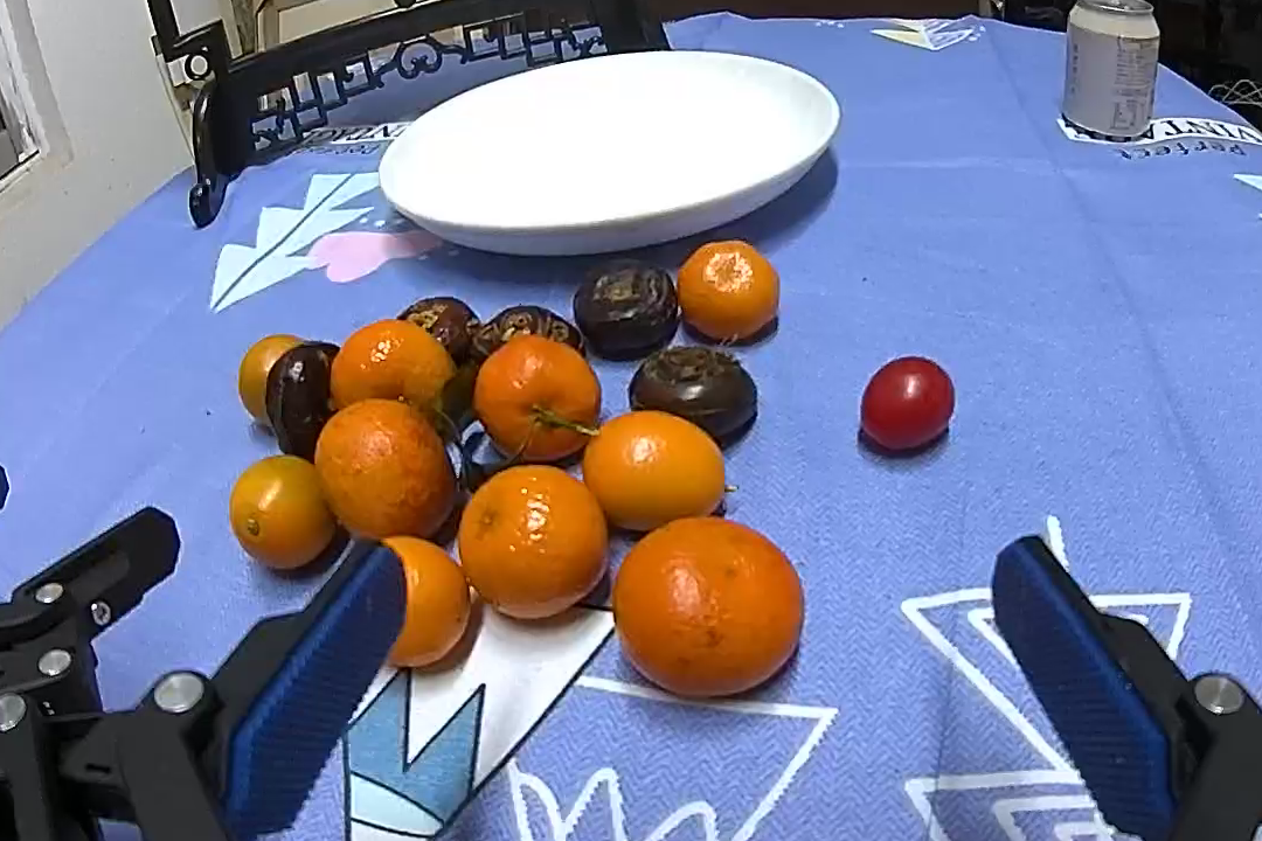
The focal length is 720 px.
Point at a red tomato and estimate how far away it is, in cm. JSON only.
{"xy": [907, 409], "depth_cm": 21.2}
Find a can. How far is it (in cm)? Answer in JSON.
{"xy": [1115, 40], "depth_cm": 36.2}
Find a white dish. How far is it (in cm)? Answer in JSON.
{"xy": [615, 151], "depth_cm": 41.5}
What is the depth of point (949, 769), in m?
0.137
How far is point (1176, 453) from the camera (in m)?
0.201
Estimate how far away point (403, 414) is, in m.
0.196
